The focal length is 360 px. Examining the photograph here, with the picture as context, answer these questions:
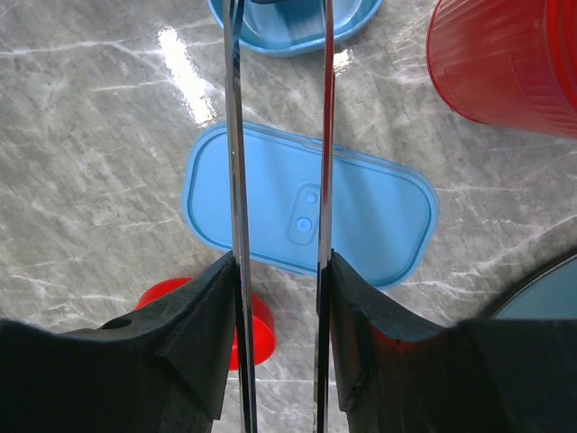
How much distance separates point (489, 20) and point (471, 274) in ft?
0.633

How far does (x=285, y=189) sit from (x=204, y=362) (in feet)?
0.580

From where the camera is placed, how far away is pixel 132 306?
0.311 m

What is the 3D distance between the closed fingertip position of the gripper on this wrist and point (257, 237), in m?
0.126

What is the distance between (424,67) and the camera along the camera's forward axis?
0.768 feet

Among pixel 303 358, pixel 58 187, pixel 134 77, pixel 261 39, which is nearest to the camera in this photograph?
pixel 261 39

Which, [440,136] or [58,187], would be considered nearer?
[440,136]

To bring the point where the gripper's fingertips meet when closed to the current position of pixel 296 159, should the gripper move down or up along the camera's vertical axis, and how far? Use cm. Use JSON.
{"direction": "up", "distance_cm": 5.8}

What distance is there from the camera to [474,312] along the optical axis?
0.948ft

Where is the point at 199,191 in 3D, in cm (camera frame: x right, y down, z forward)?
(-7.2, -1.7, 26.7)

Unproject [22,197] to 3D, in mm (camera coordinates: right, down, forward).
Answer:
(-221, -14, 285)

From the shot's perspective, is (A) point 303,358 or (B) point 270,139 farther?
(A) point 303,358

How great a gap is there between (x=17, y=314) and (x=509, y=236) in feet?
1.408

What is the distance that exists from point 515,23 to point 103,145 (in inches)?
10.46

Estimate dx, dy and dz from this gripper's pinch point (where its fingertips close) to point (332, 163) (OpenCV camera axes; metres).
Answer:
(0.032, -0.054, 0.102)

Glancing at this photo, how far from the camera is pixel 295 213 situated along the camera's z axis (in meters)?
0.265

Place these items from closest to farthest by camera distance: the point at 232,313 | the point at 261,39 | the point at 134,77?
the point at 232,313, the point at 261,39, the point at 134,77

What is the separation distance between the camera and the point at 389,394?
0.190 feet

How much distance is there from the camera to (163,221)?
283mm

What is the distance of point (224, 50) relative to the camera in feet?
0.784

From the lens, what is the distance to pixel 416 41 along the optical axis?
23.0 cm

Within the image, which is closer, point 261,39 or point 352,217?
point 261,39

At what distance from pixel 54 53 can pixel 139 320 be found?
0.257 m

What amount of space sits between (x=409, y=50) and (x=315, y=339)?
23.7cm

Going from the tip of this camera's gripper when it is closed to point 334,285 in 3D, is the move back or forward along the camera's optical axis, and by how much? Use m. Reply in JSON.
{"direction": "back", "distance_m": 0.031}

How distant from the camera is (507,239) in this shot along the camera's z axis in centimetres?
26.7

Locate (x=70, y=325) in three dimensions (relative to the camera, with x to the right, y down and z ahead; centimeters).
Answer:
(-20.6, 10.2, 32.3)
